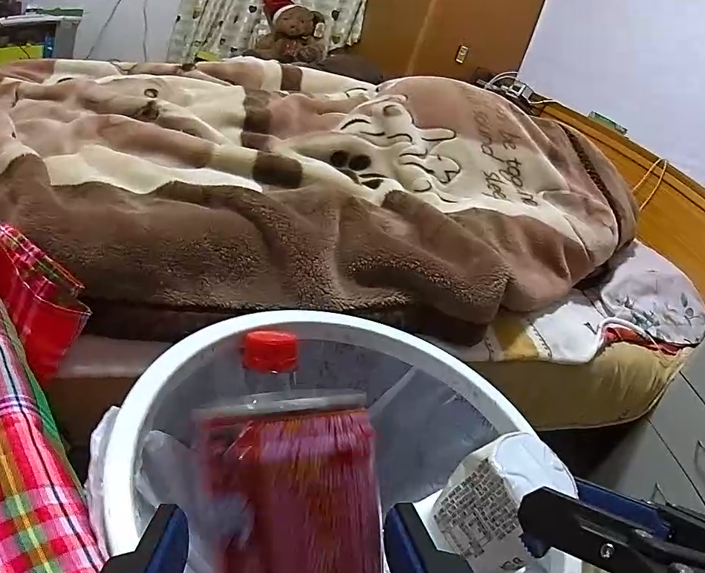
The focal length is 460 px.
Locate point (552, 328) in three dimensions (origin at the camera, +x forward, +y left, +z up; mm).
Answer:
(732, -343, -55)

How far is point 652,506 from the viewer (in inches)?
6.09

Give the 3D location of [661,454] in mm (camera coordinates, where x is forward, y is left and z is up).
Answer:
(818, -719, -320)

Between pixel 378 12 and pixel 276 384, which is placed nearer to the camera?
pixel 276 384

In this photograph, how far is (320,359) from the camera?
29.4 centimetres

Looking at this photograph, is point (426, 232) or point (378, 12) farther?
point (378, 12)

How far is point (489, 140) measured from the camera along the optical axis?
0.912 meters

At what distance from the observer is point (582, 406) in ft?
2.516

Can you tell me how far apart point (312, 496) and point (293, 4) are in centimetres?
259.1

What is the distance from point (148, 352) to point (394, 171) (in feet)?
1.897

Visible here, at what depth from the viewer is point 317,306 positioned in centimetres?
46.8

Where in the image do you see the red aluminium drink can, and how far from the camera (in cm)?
(295,542), 8.7 cm

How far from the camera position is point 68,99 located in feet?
2.550

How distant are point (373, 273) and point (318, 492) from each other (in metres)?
0.449

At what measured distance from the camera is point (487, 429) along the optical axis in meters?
0.276

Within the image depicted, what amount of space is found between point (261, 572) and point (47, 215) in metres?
0.408

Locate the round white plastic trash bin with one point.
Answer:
(457, 380)

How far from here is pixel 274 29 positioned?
7.095 feet

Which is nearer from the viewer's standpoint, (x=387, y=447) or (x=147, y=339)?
(x=387, y=447)
